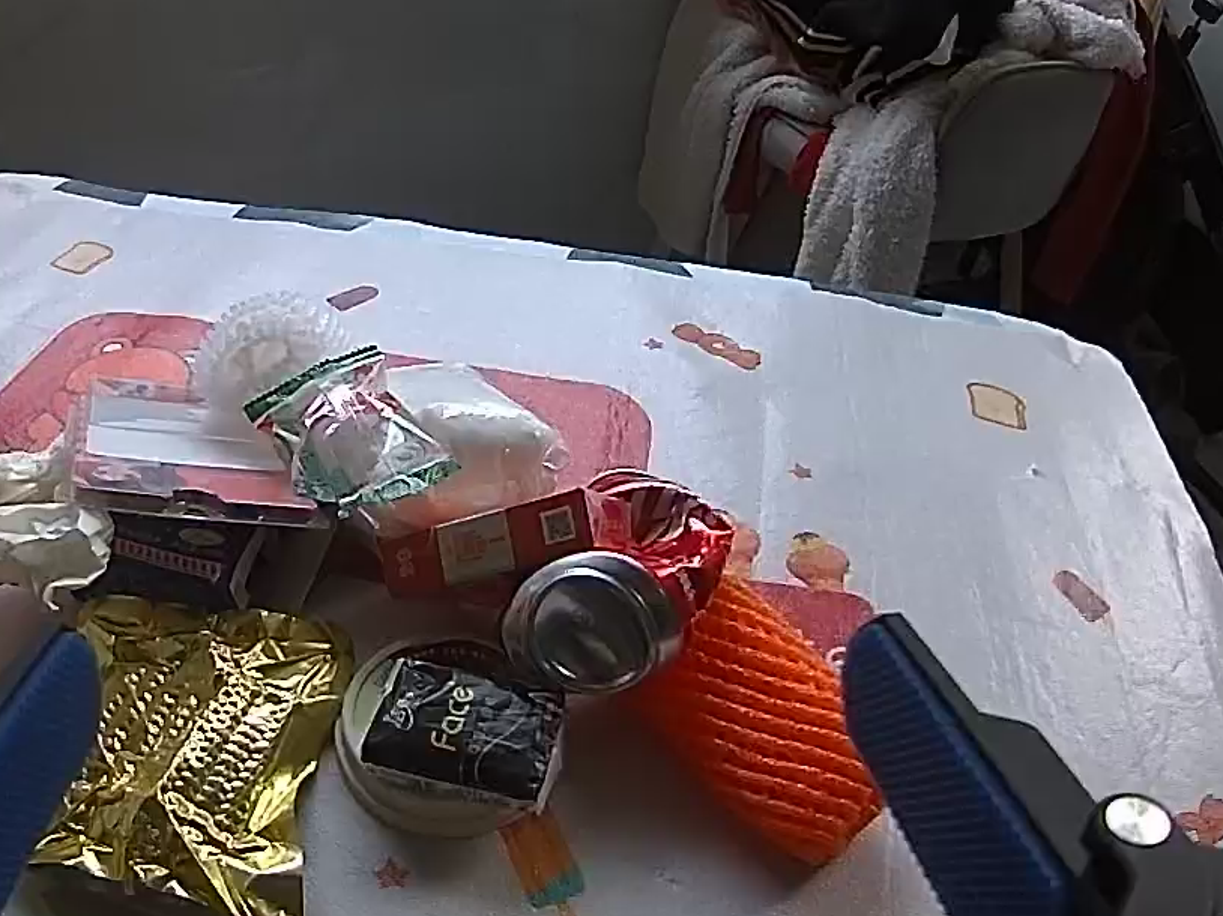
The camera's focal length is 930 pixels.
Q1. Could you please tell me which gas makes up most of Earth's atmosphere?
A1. Nitrogen

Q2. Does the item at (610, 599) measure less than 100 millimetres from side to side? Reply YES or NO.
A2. YES

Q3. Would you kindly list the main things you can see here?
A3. A table with a printed white cloth holds a gold foil wrapper, an orange foam net, a round metal item, a black packet, a red box, clear and white plastic packaging and crumpled white material, with a chair draped in fabric behind it.

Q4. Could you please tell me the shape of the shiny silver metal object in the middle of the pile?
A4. Round

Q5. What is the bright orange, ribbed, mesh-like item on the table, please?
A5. A foam fruit net

